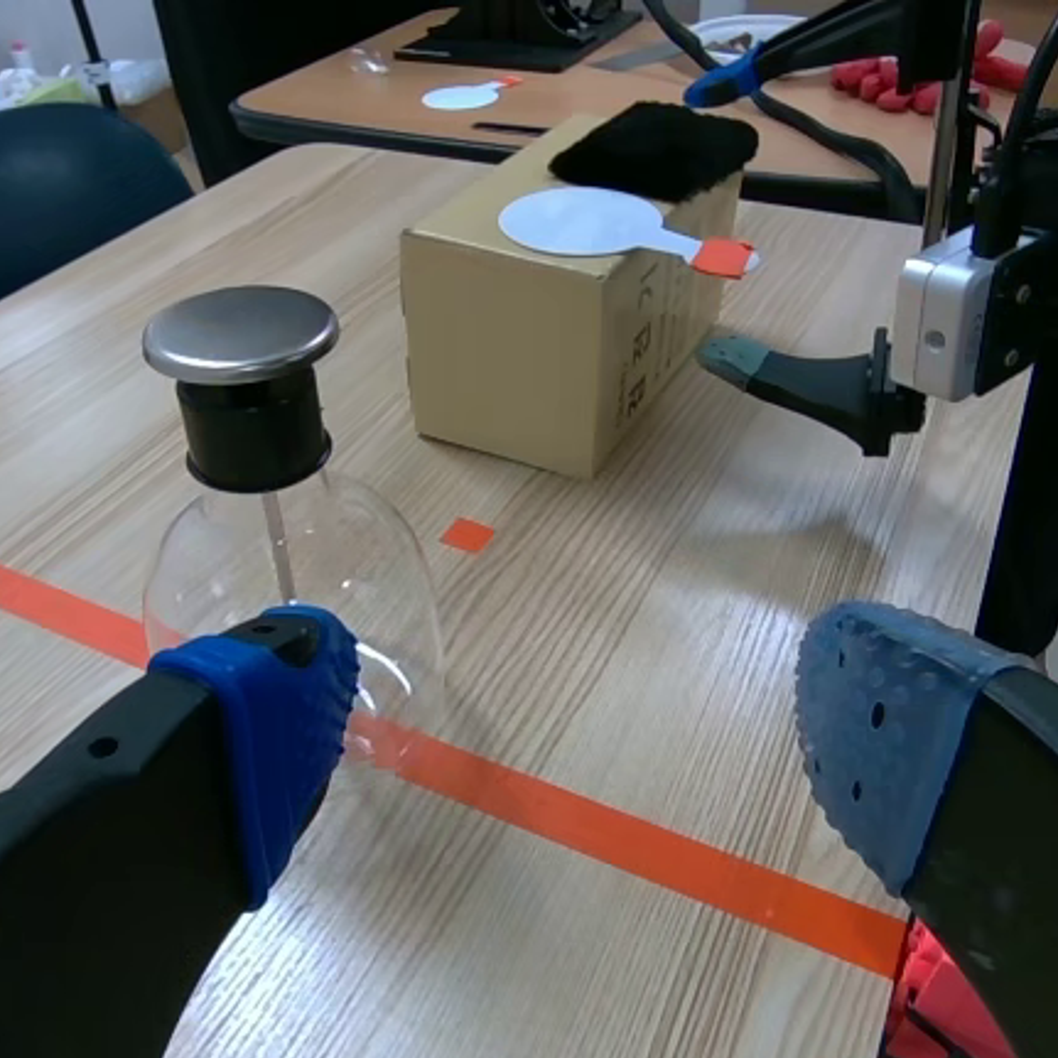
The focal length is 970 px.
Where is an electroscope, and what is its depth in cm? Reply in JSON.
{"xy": [251, 470], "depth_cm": 25.5}
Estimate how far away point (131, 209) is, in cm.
71.4
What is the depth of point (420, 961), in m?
0.281
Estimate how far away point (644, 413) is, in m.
0.486
